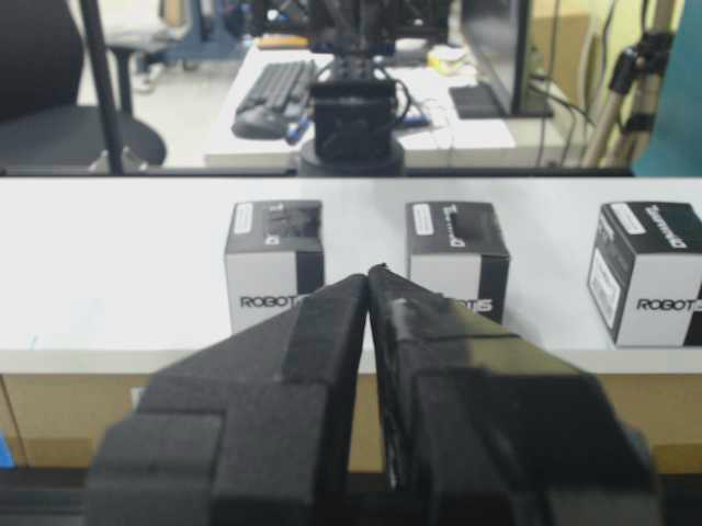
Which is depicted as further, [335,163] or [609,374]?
[335,163]

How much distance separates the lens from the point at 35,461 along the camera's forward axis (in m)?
0.441

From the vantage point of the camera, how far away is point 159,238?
0.469 metres

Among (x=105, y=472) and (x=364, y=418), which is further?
(x=364, y=418)

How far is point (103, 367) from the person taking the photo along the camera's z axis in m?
0.370

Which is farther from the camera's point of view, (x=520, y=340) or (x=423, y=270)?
(x=423, y=270)

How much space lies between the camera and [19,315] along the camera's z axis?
39.3cm

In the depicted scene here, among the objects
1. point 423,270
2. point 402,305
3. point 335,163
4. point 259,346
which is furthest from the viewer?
point 335,163

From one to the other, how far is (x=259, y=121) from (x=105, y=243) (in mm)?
912

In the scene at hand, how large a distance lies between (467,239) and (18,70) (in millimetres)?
1561

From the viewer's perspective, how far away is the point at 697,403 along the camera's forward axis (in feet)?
1.303

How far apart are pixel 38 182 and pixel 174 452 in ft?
1.719

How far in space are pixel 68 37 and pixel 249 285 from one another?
5.289ft

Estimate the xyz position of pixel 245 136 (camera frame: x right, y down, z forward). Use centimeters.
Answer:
(-19.0, -25.7, 133.6)

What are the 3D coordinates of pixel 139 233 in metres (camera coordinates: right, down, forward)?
(-0.138, -0.026, 0.476)

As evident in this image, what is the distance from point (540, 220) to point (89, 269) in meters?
0.294

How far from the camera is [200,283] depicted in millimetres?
420

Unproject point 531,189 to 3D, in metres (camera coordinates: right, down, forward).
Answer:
(0.136, -0.062, 0.526)

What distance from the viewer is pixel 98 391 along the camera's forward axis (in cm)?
41.2

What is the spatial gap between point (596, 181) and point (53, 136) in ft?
4.336

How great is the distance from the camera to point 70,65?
1742mm

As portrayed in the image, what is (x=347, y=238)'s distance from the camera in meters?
0.467

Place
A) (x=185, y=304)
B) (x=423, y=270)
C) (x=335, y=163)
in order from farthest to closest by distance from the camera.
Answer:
1. (x=335, y=163)
2. (x=185, y=304)
3. (x=423, y=270)
